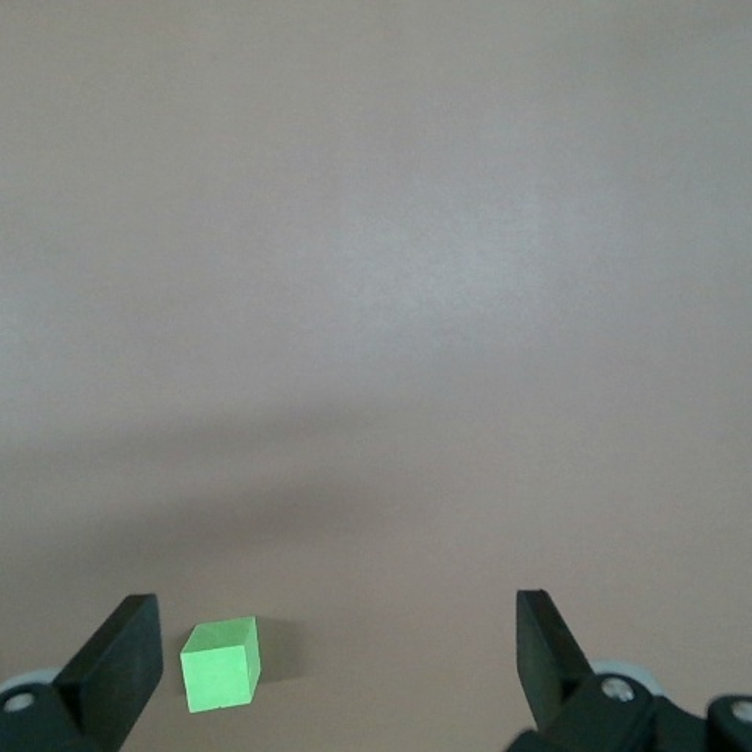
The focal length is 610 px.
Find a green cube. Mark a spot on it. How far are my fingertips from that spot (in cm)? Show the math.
Where the fingertips would meet: pixel (340, 599), depth ≈ 16.4 cm
Green cube: pixel (221, 665), depth ≈ 56.1 cm
Ahead = object depth - fingertip depth = 56.1 - 16.4 = 39.7 cm
Right of the fingertips ≈ -13.6 cm
Down from the fingertips ≈ 20.7 cm
Distance = √(ahead² + right² + down²) = √(39.7² + (-13.6)² + 20.7²) = 46.8 cm
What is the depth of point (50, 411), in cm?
60.0
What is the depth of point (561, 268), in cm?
60.6
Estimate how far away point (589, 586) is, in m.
0.633
